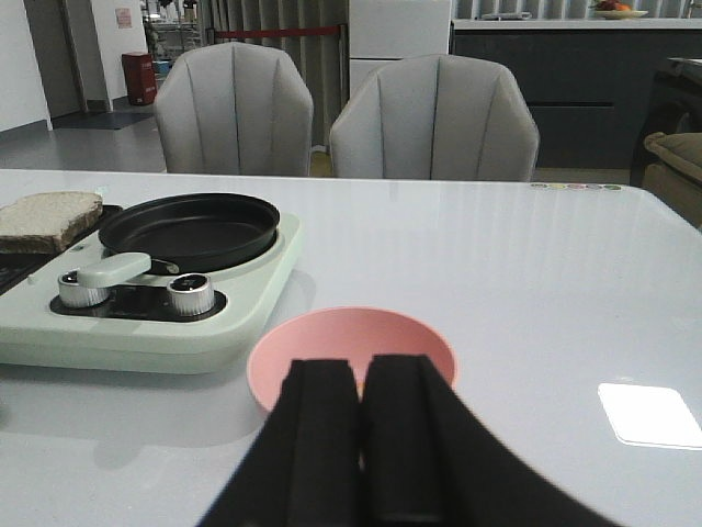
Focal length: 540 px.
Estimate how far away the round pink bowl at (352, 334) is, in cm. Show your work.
Physical size: about 12.9 cm
Opposite edges: (247, 367), (442, 338)
Size in the image = sqrt((442 - 247)^2 + (367 - 338)^2) = 197 px
Distance = focal length * physical size / size in the image = 540 * 12.9 / 197 = 35.4 cm
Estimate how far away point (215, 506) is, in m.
0.070
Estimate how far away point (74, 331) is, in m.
0.379
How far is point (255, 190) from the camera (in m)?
0.859
